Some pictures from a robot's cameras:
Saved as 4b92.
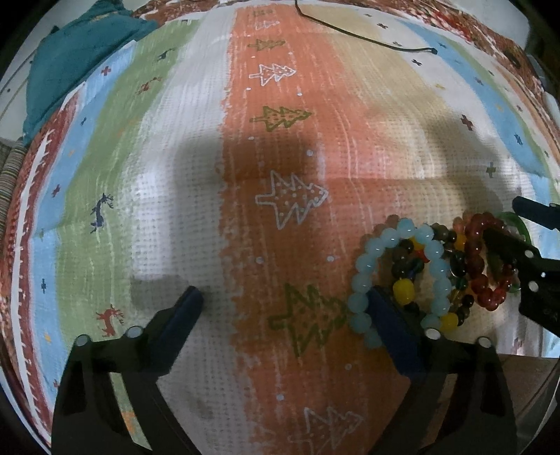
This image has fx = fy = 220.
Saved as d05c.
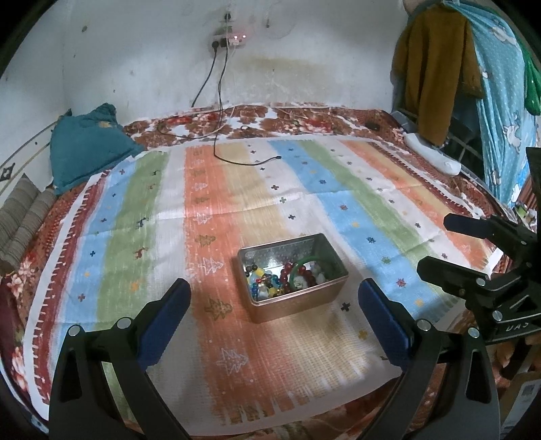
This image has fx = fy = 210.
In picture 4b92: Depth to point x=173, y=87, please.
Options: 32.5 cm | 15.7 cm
15.7 cm
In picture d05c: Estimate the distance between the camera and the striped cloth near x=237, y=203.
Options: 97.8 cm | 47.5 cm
47.5 cm
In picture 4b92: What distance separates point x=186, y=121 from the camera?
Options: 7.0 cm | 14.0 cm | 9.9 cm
14.0 cm
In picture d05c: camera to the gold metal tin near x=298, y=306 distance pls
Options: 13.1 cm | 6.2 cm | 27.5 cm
27.5 cm
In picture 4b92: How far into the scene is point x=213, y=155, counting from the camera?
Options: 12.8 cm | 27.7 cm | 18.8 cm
12.8 cm
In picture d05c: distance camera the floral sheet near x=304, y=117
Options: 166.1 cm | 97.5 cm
97.5 cm
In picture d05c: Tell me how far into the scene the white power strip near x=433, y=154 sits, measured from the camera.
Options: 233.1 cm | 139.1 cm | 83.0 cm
83.0 cm
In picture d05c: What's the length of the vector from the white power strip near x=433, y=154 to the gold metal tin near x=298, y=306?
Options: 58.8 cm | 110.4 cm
110.4 cm
